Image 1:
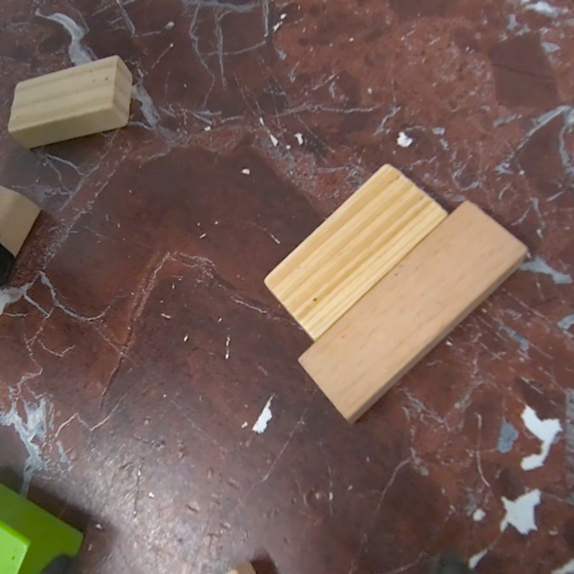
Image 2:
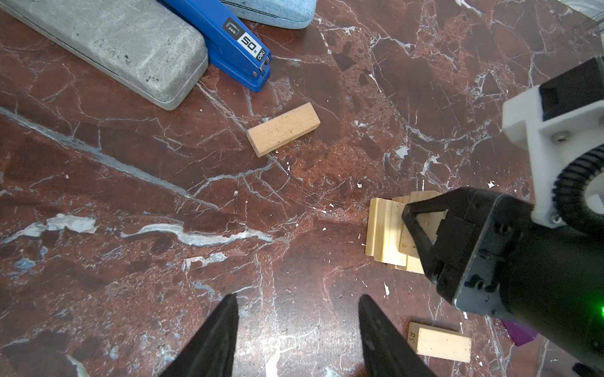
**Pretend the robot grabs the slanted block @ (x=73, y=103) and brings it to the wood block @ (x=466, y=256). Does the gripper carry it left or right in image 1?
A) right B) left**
A)

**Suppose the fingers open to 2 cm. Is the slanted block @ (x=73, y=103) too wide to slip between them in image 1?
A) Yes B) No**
A)

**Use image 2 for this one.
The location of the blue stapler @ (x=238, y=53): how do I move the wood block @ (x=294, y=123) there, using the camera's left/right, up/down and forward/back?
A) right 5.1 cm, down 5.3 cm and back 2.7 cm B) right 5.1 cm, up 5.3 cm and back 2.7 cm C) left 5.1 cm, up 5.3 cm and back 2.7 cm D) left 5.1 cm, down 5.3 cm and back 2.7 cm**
C)

